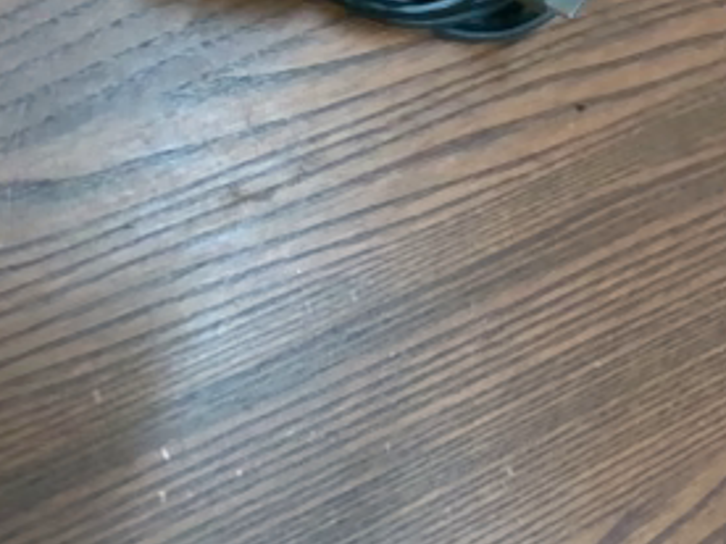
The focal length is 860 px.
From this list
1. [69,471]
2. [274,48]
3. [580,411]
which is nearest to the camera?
[69,471]

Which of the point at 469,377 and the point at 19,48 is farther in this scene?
the point at 469,377

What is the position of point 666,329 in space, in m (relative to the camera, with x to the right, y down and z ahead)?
(0.095, 0.018, 0.265)

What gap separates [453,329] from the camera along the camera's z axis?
0.801ft

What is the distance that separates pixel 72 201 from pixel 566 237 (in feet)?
0.458

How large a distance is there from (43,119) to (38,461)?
0.278 feet

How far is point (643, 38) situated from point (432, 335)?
0.381ft

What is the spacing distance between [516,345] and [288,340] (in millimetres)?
68

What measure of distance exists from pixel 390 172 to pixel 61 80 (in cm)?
8.8

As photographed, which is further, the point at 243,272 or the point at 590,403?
the point at 590,403

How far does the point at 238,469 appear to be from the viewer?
0.225 meters

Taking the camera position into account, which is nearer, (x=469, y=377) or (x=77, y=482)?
(x=77, y=482)

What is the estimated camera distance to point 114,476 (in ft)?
0.707

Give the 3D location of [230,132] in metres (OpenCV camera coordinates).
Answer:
(-0.035, -0.036, 0.229)

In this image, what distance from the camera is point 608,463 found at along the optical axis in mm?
256

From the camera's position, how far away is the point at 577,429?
0.254 meters

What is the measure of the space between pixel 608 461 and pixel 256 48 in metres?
0.158

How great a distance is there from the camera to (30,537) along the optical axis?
20.9 centimetres

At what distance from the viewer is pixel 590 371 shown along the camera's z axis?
0.256m

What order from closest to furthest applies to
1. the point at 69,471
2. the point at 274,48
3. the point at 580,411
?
the point at 69,471
the point at 274,48
the point at 580,411

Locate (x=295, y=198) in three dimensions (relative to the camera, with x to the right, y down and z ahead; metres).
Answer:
(-0.018, -0.020, 0.233)

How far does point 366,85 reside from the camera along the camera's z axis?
241mm

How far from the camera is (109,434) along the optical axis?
216mm
